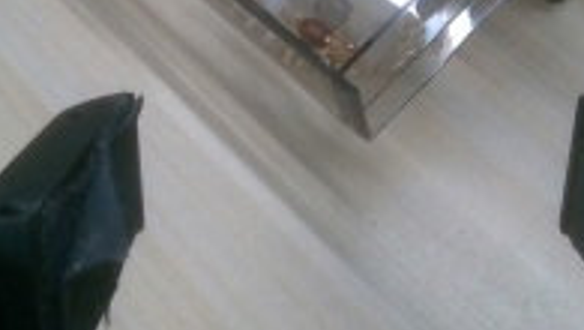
Camera distance of pixel (324,199)?
(1) 91 mm
(2) 180 mm
-> 2
Need depth of pixel (366,16) from the camera.
(1) 258 mm
(2) 160 mm
(3) 100 mm
(4) 62 mm
-> 2
Is it pixel (513,28) or pixel (300,325) that's closer to the camera?
(1) pixel (300,325)
(2) pixel (513,28)
-> 1
